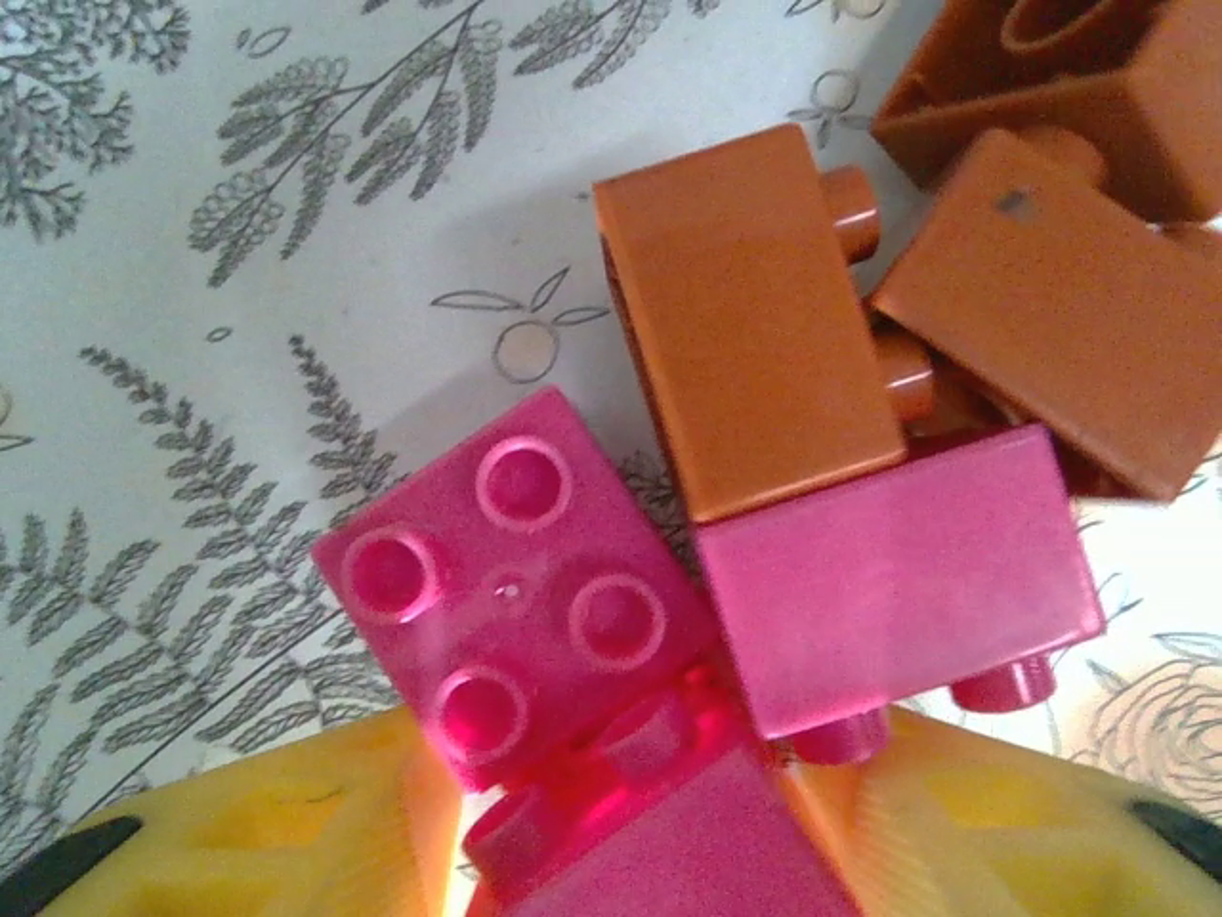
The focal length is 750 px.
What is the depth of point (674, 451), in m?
0.07
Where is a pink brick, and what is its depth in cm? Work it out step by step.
Pixel: (510, 587)
Edge pixels: (431, 465), (603, 720)
Size in pixels = sqrt((603 - 431)^2 + (720 - 465)^2) = 308 px
Real size ≈ 3.1 cm
Distance from the camera = focal length * real size / size in pixels = 750 * 3.1 / 308 = 7.5 cm
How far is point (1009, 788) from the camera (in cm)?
7.0
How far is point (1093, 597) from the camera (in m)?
0.06
